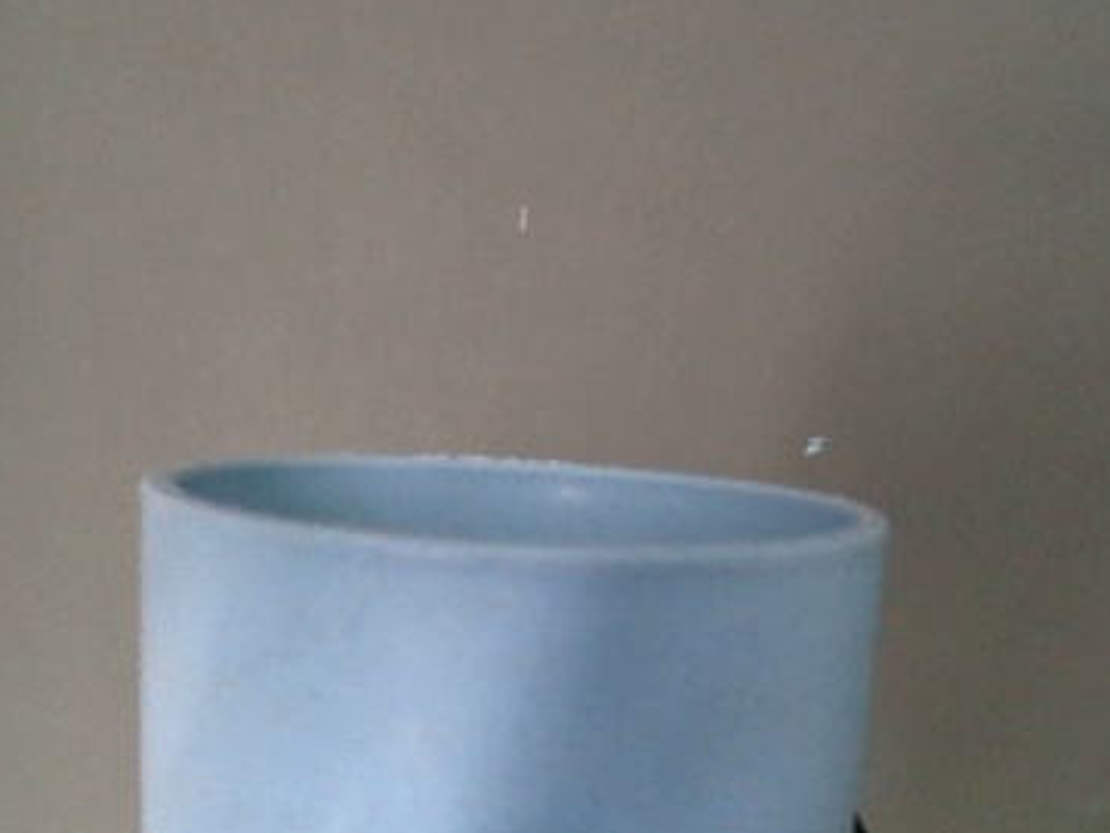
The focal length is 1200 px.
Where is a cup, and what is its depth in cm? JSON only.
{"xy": [504, 729], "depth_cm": 9.7}
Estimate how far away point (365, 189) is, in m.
0.481
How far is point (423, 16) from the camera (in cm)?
44.1
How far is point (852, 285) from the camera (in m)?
0.479
